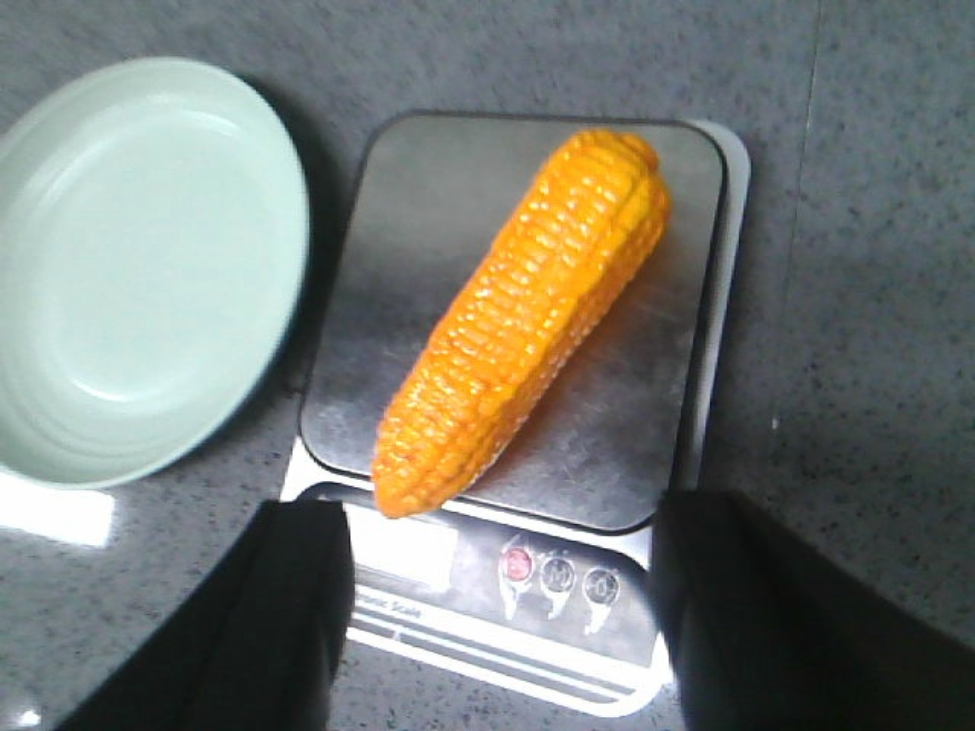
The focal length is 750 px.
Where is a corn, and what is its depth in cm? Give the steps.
Pixel: (590, 217)
Edge pixels: (392, 516), (643, 140)
Size in pixels = √((643 − 392)² + (516 − 140)²) = 452 px
Physical size ≈ 13.9 cm
Depth = focal length × physical size / size in pixels = 750 × 13.9 / 452 = 23.1 cm
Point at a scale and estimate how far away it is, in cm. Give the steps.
Pixel: (512, 587)
Edge pixels: (461, 672), (549, 120)
Size in pixels = √((549 − 461)² + (672 − 120)²) = 559 px
Physical size ≈ 19.7 cm
Depth = focal length × physical size / size in pixels = 750 × 19.7 / 559 = 26.4 cm
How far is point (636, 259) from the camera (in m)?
0.23
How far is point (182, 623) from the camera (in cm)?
8.5
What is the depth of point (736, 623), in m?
0.09
